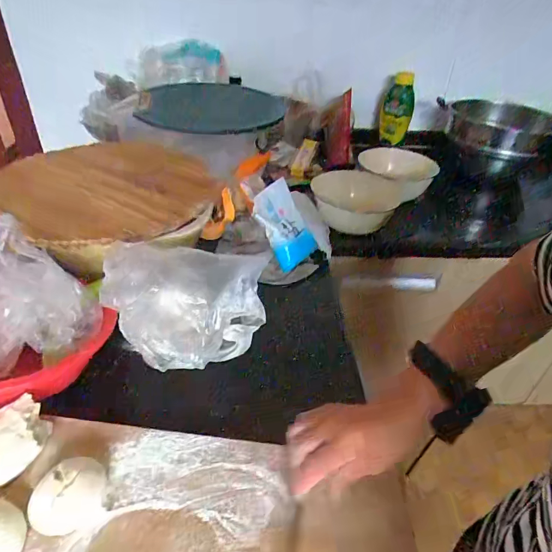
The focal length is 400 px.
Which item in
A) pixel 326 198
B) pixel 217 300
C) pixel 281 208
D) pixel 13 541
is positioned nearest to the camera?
pixel 13 541

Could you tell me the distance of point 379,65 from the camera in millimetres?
1072

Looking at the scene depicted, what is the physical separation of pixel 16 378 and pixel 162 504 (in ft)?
0.78

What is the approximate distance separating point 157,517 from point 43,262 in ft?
1.00

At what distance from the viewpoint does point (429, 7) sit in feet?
2.94

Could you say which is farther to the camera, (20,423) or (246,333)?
(246,333)

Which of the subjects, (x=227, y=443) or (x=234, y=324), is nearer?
(x=227, y=443)

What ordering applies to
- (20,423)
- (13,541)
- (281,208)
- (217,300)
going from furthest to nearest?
1. (281,208)
2. (217,300)
3. (20,423)
4. (13,541)

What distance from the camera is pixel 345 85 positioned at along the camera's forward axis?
1.08 meters

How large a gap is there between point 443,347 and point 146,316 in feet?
1.15

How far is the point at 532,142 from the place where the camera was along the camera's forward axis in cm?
90.3

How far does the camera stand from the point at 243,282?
586 mm

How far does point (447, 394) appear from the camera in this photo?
43.5 cm

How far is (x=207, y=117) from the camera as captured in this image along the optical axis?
2.396 feet

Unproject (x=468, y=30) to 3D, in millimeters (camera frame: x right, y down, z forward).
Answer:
(480, -612, 1002)

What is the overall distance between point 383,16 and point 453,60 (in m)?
0.38

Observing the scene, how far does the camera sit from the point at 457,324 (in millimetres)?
454

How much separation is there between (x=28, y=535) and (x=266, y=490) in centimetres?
22.6

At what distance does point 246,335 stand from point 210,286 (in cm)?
8.6

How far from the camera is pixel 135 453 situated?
44.6 centimetres

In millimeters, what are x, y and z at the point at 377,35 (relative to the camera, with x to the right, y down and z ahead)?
(227, -539, 899)

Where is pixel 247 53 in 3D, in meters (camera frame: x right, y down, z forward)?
(-0.040, -0.314, 0.567)

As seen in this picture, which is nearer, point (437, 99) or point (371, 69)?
point (371, 69)
